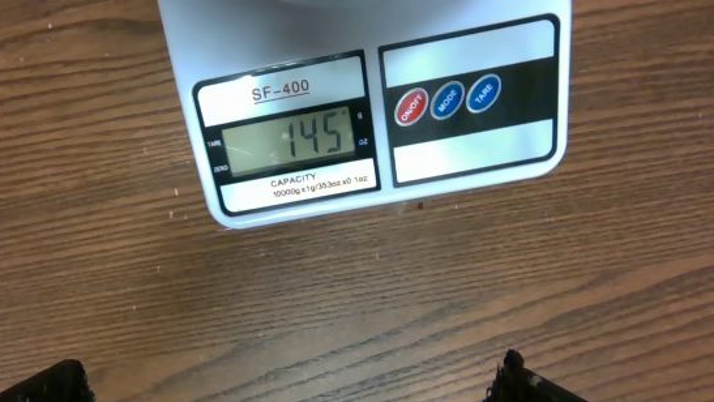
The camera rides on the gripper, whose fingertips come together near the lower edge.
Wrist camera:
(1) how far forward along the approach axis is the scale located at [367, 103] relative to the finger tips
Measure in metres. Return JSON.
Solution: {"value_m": 0.104}
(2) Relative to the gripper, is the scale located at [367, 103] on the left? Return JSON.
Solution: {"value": false}
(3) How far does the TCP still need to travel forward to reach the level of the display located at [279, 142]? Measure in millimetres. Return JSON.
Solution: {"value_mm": 102}
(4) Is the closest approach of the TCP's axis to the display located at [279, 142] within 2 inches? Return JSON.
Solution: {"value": true}
